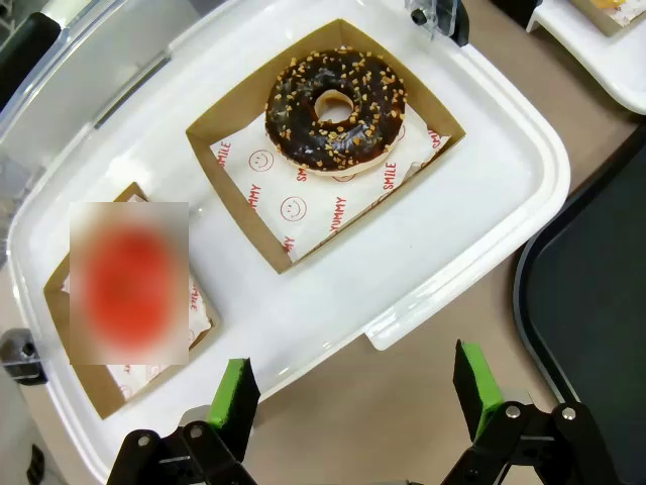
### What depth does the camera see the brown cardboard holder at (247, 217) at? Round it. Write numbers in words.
Twenty-four centimetres

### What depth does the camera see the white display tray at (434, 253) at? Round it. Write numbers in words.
Twenty-three centimetres

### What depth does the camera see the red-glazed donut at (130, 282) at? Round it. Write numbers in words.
Twenty-four centimetres

